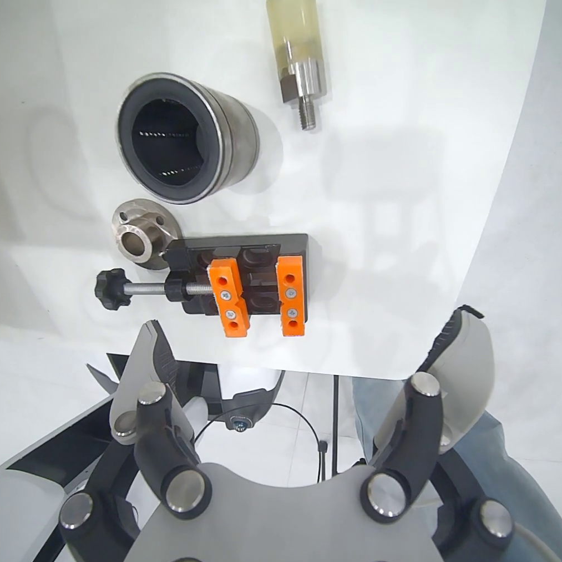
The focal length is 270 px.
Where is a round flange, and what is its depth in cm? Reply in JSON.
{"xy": [142, 234], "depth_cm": 19.3}
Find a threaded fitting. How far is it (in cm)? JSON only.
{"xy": [299, 72], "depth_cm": 13.1}
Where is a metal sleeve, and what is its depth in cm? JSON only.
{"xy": [189, 139], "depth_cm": 16.6}
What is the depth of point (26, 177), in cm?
20.5
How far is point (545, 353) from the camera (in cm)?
85.3
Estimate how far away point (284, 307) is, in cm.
17.8
